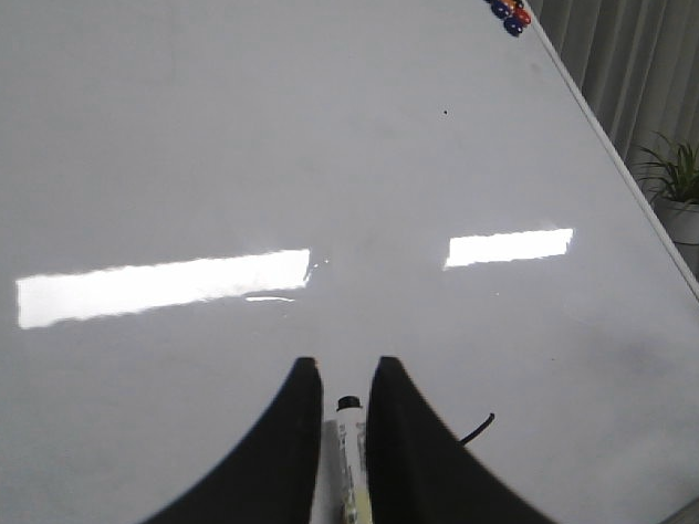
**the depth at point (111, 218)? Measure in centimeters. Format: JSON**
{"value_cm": 32.3}

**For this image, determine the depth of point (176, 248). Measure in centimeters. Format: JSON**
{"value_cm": 33.6}

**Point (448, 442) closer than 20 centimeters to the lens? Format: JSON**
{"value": true}

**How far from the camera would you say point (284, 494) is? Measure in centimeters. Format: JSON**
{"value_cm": 6.8}

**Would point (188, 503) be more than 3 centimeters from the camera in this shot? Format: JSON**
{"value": true}

